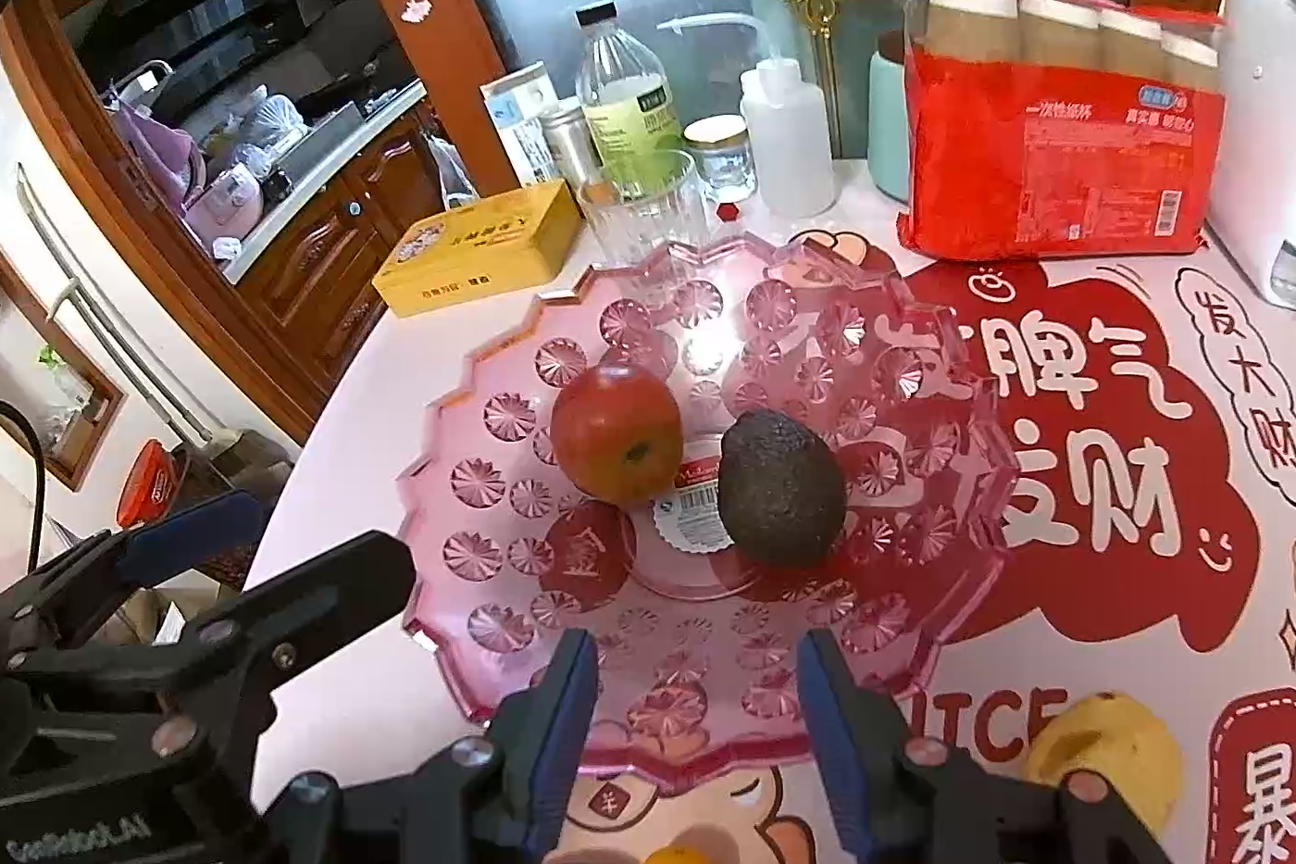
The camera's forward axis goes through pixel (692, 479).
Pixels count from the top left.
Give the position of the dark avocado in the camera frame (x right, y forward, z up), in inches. (1.4, 8.8, -0.1)
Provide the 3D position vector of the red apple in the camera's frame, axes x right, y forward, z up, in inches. (-1.5, 9.9, 1.3)
